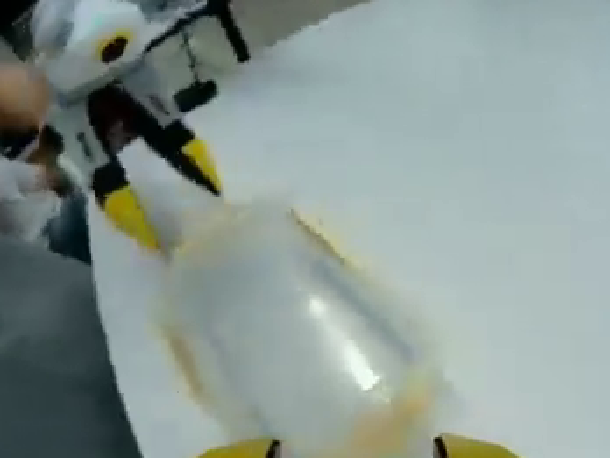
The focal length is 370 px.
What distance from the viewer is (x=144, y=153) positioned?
0.604 metres

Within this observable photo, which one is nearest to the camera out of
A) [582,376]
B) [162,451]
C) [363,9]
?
[582,376]

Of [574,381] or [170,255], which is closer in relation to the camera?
[574,381]

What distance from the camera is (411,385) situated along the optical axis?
0.211 metres

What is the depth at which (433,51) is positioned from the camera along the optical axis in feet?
1.582

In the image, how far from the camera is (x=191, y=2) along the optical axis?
0.633 m

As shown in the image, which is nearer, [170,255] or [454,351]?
[454,351]

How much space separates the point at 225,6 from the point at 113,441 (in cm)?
92.2

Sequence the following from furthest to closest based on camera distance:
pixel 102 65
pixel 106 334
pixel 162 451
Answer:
pixel 106 334 > pixel 162 451 > pixel 102 65

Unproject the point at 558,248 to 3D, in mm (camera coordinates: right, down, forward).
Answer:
(184, 11, 227)

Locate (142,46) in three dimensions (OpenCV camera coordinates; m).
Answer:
(-0.125, -0.138, 0.237)

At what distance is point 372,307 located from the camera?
257 millimetres

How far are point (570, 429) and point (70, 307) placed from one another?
49.0 cm

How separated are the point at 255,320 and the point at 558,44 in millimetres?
554

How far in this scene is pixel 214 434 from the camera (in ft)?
0.782

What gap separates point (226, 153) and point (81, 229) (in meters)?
0.478

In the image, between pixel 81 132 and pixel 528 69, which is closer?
pixel 81 132

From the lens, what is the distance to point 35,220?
0.784m

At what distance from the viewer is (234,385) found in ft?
0.848

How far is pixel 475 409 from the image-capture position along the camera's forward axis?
18.4 cm

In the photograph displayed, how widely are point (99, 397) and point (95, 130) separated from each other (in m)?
0.250

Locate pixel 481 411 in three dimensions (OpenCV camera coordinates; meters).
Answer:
(0.102, 0.107, 0.183)

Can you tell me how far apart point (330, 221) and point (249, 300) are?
97 mm
